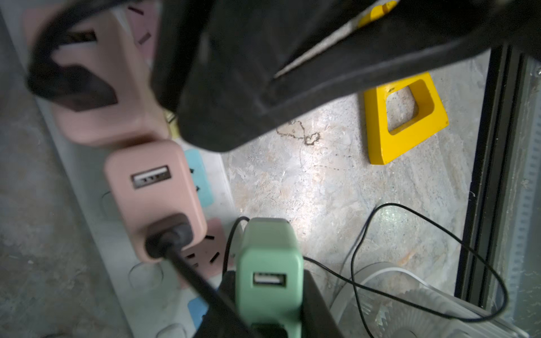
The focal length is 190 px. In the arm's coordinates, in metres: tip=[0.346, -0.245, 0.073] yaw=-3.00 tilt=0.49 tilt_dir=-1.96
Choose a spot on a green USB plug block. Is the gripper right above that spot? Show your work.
Green USB plug block: pixel (269, 258)
Going straight down, the gripper lands at: (267, 278)
Error right in the picture: about -0.008 m
Error up in the picture: about 0.024 m
Picture right, in the arm's axes = (cos(yaw), sin(yaw)) = (cos(-3.00), sin(-3.00)) = (-0.990, -0.141)
Picture up, in the arm's axes = (-sin(yaw), cos(yaw)) = (0.141, -0.990)
Move = error right * picture right + error up * picture up = -0.008 * (-0.990, -0.141) + 0.024 * (0.141, -0.990) = (0.011, -0.023) m
Goal = tip + move = (0.346, -0.245) + (0.011, -0.023) = (0.357, -0.268) m
Distance to move = sqrt(0.011^2 + (-0.023)^2) = 0.025 m
Lined up (within 0.02 m)? 0.025 >= 0.02, so no
